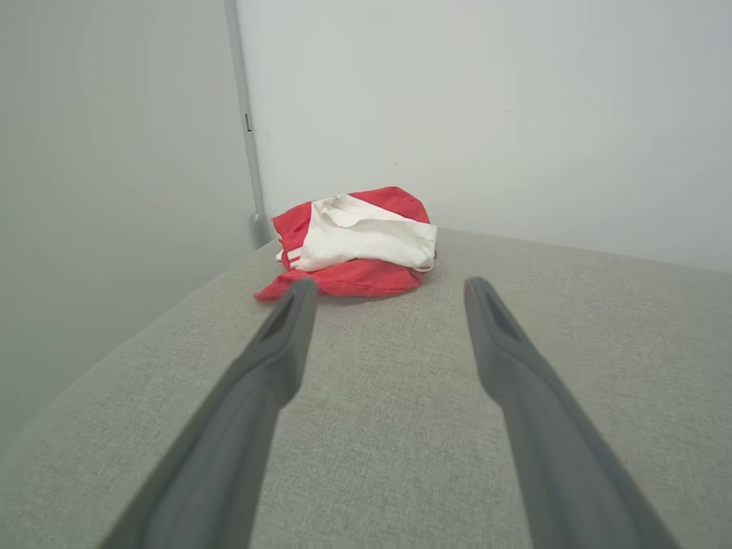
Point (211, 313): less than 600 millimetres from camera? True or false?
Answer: True.
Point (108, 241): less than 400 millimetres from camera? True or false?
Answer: False.
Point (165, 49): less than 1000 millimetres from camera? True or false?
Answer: True.
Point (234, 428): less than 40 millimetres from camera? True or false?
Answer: False.
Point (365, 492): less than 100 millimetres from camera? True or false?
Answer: False.
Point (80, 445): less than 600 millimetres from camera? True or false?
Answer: True.
